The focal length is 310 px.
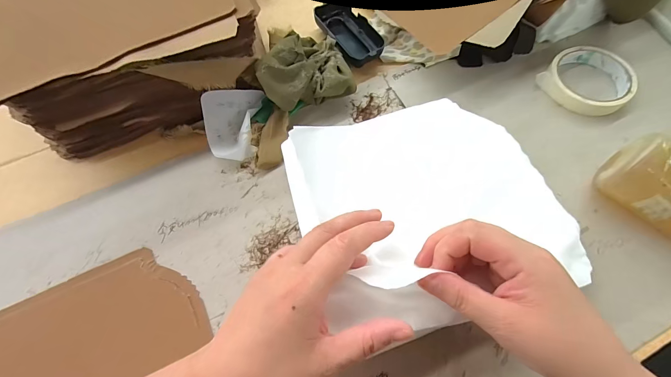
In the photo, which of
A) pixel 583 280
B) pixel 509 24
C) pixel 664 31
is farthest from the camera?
pixel 664 31

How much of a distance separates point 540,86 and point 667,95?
0.13 meters

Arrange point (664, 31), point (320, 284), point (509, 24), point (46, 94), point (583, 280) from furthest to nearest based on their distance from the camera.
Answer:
point (664, 31), point (509, 24), point (46, 94), point (583, 280), point (320, 284)

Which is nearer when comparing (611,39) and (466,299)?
(466,299)

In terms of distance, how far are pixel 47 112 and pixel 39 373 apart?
24.8 cm

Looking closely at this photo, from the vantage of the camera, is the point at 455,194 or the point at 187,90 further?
the point at 187,90

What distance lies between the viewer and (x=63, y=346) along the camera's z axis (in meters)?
0.29

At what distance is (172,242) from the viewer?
1.041 feet

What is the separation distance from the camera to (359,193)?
27.6 cm

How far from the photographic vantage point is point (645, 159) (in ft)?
0.88

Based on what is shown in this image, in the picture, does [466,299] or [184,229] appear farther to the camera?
[184,229]

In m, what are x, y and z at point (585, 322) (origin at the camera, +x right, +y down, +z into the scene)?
(0.148, 0.080, 0.182)

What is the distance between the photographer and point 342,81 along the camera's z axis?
0.35 metres

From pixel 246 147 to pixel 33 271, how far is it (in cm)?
24.3

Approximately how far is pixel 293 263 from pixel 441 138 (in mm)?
201

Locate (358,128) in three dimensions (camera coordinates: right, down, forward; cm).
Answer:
(2.3, -6.0, 30.7)

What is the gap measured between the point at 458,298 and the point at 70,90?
382mm

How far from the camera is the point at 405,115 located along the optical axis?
0.33 meters

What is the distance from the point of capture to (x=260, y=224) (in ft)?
1.06

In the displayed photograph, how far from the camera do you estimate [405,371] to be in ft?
0.85

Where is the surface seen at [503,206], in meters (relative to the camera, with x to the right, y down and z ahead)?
(0.150, 0.016, 0.275)

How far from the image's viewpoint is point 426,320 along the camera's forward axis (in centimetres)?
22.8

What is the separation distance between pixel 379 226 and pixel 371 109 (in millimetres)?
202
